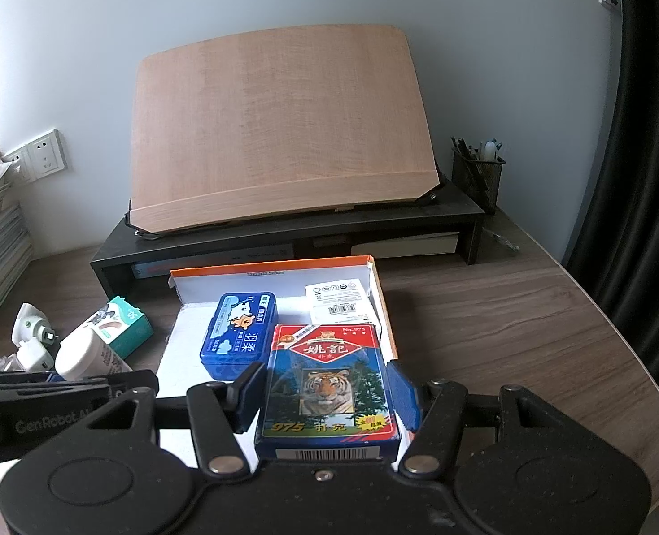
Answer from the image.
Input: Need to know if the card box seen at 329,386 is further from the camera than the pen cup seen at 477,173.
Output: No
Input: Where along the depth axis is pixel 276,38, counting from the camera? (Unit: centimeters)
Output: 37.6 cm
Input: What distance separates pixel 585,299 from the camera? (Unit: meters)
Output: 0.343 m
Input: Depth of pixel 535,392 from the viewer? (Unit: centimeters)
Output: 25.0 cm
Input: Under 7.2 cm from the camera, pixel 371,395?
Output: No
